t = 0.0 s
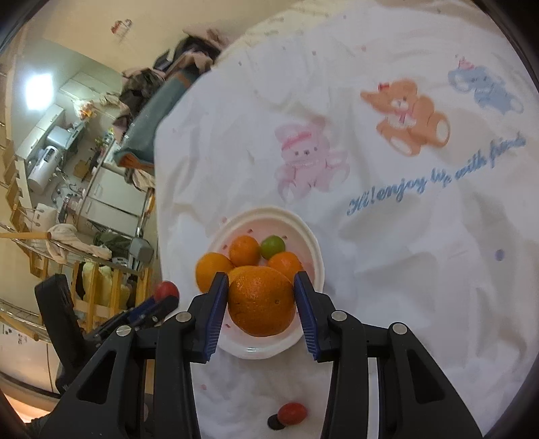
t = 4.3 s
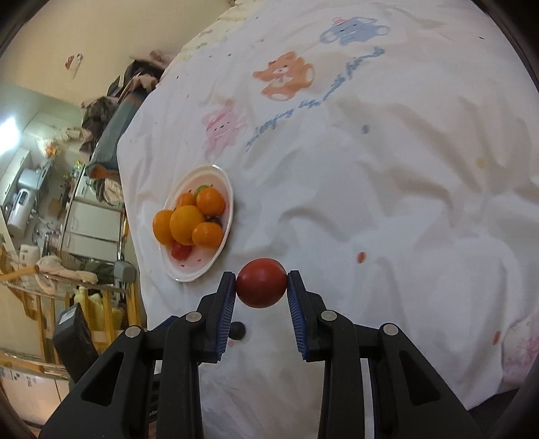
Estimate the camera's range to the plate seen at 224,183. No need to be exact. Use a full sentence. In camera coordinates, the plate seen at 224,183 has a depth of 31 centimeters.
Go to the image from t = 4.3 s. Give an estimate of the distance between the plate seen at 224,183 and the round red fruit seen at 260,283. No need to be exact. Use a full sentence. Measured point to point, the plate seen at 224,183 and the round red fruit seen at 260,283 are 22 centimeters apart.
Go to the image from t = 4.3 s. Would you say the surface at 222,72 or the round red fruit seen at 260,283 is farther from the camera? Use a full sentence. Of the two, the surface at 222,72 and the round red fruit seen at 260,283, the farther is the surface at 222,72.
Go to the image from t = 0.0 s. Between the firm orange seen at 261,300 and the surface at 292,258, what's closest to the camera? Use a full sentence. Of the firm orange seen at 261,300 and the surface at 292,258, the one in front from the camera's view is the firm orange seen at 261,300.
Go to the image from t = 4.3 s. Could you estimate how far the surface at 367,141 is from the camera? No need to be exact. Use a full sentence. From the lens, the surface at 367,141 is about 18 centimeters away.
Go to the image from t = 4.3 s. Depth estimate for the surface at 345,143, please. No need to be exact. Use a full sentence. The camera is separated from the surface at 345,143 by 20 centimeters.
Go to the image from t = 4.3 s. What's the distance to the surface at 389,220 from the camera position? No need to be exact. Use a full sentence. From the lens, the surface at 389,220 is about 16 centimeters away.
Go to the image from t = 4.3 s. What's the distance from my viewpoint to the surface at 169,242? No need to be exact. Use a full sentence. The surface at 169,242 lies at roughly 33 centimeters from the camera.
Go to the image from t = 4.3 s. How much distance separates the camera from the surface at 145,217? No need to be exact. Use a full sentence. The camera is separated from the surface at 145,217 by 45 centimeters.
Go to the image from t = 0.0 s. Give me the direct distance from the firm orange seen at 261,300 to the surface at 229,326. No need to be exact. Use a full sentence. As the crow flies, the firm orange seen at 261,300 to the surface at 229,326 is 19 centimeters.
